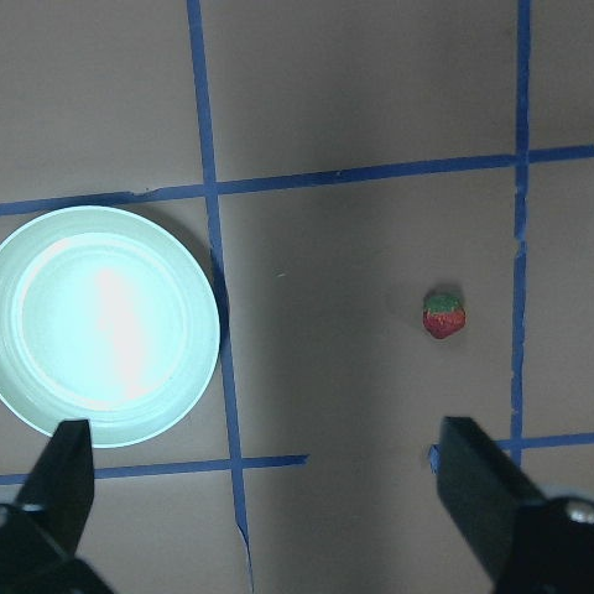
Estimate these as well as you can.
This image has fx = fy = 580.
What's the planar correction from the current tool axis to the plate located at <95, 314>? Left: 12.1 centimetres, down: 4.2 centimetres
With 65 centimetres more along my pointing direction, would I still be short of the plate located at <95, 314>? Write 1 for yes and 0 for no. 0
